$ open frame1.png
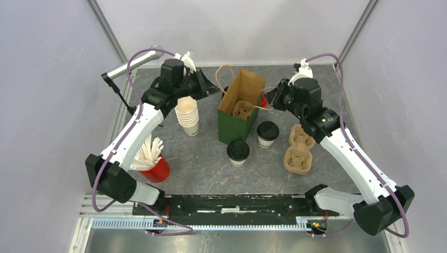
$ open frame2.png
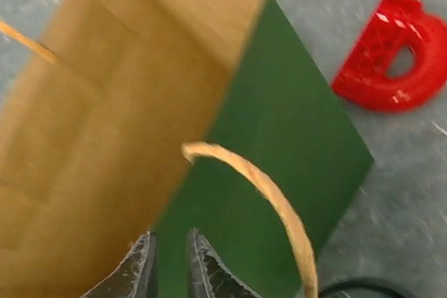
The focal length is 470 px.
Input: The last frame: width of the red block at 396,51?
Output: 0.081 metres
